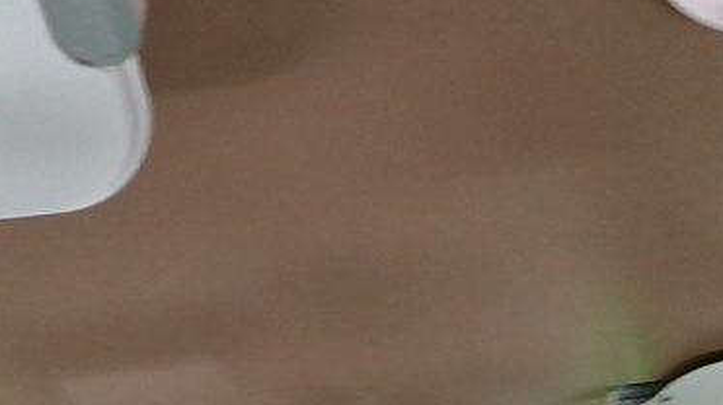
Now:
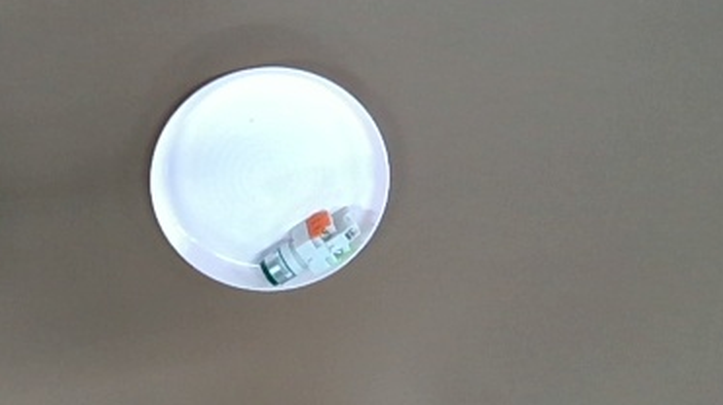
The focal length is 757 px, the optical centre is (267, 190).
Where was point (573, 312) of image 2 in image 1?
out of view
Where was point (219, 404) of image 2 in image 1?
[633, 182]
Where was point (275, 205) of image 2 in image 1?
out of view
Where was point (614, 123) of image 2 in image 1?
out of view
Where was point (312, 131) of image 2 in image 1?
out of view
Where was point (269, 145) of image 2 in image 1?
out of view
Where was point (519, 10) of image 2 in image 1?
out of view
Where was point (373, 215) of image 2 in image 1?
out of view
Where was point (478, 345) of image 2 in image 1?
out of view
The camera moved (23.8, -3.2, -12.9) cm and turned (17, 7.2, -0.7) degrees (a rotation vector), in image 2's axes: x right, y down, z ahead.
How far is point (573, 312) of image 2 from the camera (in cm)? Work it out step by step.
Same point in image 1: out of view, so can't triangulate
Depth ≈ 66.0 cm
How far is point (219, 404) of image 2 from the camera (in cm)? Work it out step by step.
Same point in image 1: (633, 182)
Lens distortion: small
With the camera's turn undone = (633, 182) rotated by (-17, -7.2, 0.7) degrees = (532, 411)
Shift in x = 532 − 219 = 313 px
Pixels from centre = 532 − 267 = 265 px
Depth = (focal length × move right − pixels from centre × move ahead) / shift = (757 × 23.8 − 265 × (-12.9)) / 313 = (18016.6 − (-3418.5)) / 313 = 21435.1 / 313 = 68.5 cm
